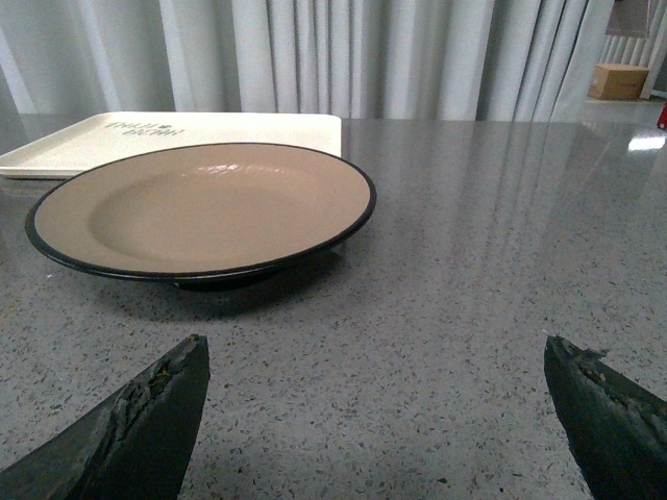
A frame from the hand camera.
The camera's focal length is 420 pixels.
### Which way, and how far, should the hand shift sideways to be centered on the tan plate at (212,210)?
Just about 104mm to the left.

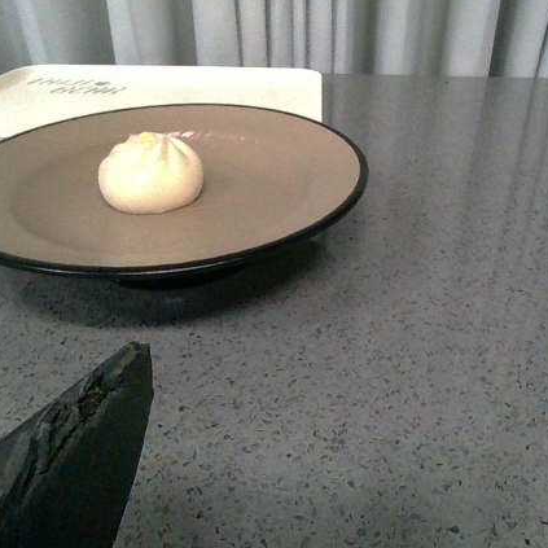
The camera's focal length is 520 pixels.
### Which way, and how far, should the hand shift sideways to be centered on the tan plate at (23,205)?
Just about 160mm to the left.

